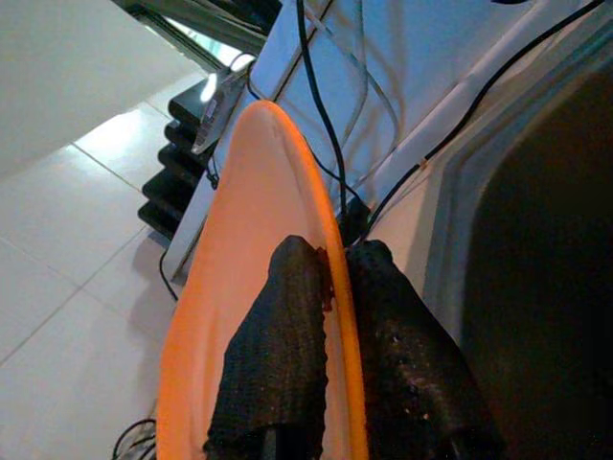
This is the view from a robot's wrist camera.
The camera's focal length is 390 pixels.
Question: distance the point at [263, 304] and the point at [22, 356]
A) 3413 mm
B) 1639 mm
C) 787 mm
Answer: C

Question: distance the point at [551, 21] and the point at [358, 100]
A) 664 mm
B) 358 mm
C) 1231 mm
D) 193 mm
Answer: D

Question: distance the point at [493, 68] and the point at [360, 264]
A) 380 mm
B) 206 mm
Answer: A

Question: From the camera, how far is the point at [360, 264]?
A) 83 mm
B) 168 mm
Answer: A

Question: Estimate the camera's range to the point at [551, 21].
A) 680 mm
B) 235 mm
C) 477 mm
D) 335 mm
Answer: D

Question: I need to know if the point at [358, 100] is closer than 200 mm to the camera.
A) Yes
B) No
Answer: B

